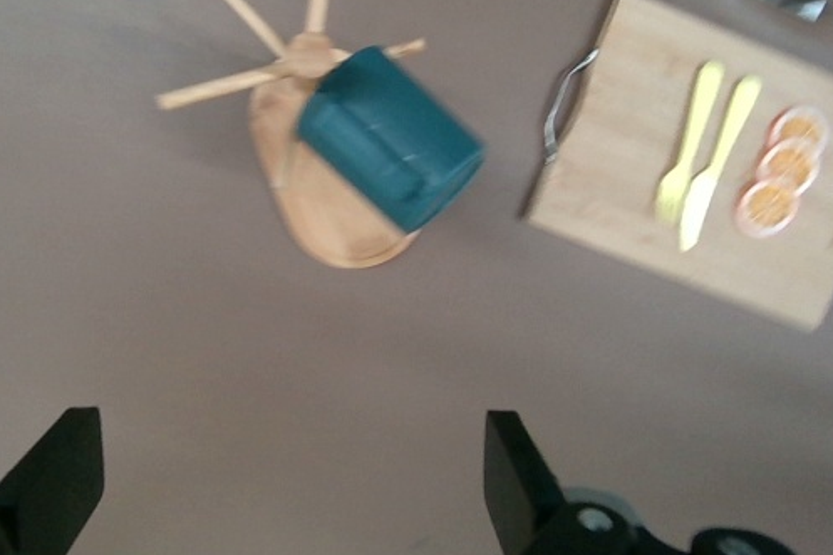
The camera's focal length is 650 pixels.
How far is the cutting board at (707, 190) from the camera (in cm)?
62.9
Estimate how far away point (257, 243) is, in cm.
63.9
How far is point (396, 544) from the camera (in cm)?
68.4
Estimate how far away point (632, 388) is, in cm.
67.8
